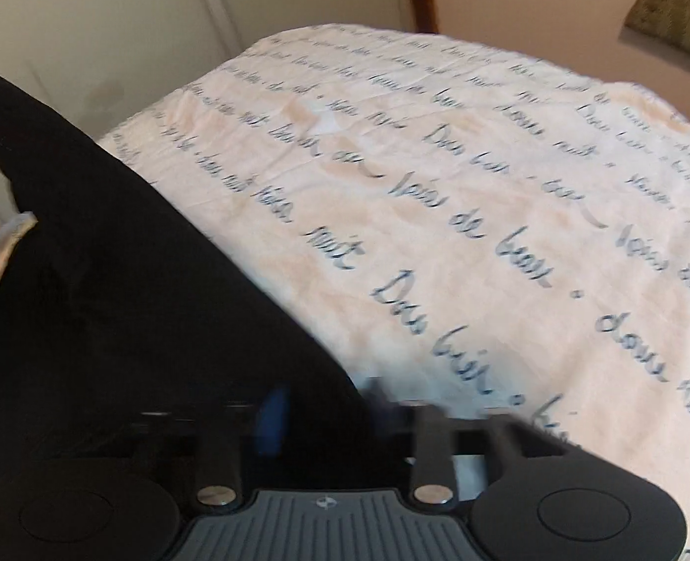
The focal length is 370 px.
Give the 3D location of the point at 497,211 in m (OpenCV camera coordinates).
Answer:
(0.091, -0.041, 0.205)

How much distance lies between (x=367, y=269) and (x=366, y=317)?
1.20 inches

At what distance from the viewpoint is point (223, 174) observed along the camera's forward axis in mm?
296

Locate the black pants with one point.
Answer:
[108,291]

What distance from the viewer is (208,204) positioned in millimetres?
274

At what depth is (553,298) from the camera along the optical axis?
0.164 m

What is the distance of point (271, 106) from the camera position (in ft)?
1.178

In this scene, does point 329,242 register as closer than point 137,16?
Yes

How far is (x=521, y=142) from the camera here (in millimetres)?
241

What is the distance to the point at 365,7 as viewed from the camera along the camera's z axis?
3.358 ft

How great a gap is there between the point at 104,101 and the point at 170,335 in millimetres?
856

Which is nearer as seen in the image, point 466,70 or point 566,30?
point 466,70

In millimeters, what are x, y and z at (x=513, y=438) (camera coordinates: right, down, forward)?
(38, 35, 71)

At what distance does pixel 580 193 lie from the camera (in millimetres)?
200

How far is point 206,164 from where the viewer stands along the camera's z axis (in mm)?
317

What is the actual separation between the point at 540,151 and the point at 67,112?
937mm

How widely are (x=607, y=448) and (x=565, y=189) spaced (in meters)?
0.161

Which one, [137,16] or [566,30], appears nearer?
[137,16]
